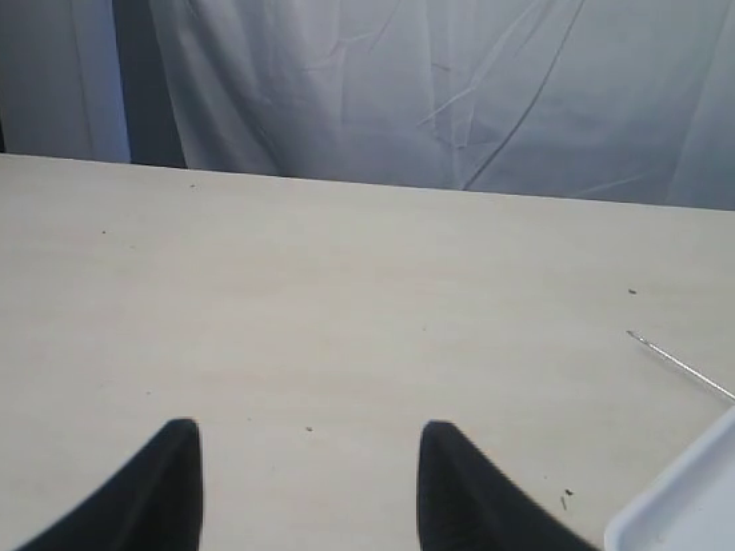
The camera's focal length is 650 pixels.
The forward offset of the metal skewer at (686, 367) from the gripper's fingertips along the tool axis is 28.2 centimeters.
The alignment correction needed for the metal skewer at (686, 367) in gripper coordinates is 24.3 centimeters right and 12.5 centimeters down.
